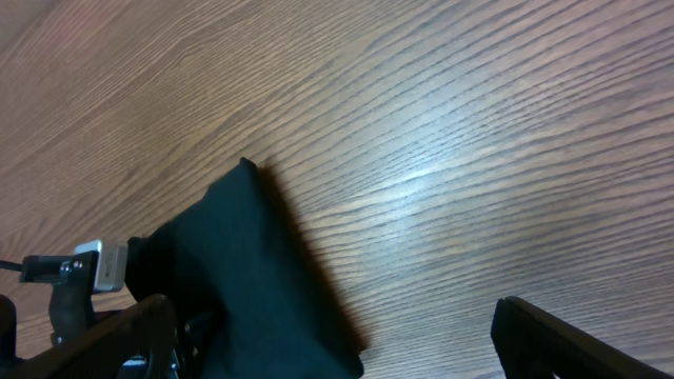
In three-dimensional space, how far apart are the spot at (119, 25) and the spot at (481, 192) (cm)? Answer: 43.7 centimetres
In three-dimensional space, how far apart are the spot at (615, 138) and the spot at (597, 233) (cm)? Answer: 6.5 centimetres
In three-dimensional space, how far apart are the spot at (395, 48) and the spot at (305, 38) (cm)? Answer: 8.5 centimetres
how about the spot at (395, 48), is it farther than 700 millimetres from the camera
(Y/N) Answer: N
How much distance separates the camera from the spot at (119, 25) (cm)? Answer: 40.0 centimetres
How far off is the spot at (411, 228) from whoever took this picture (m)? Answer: 0.281 metres
